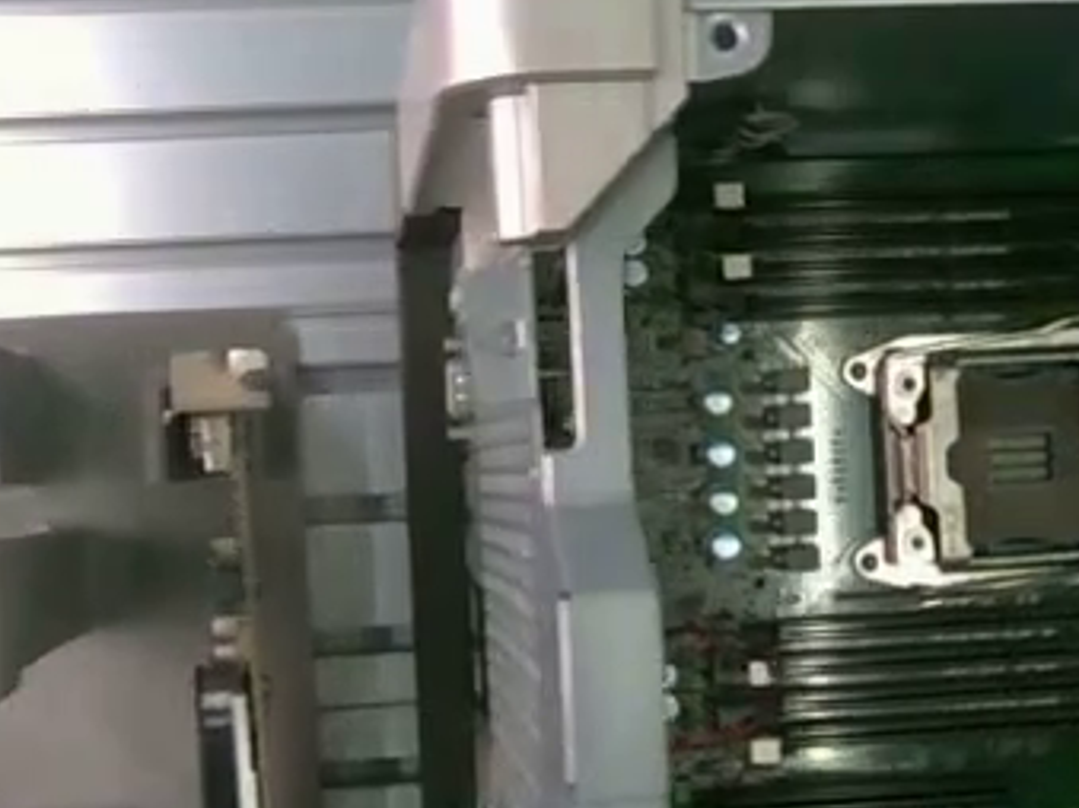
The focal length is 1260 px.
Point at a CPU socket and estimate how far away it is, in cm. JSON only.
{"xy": [1020, 434], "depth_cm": 36.9}
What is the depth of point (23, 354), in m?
0.370
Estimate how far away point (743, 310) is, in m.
0.366
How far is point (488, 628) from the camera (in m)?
0.318
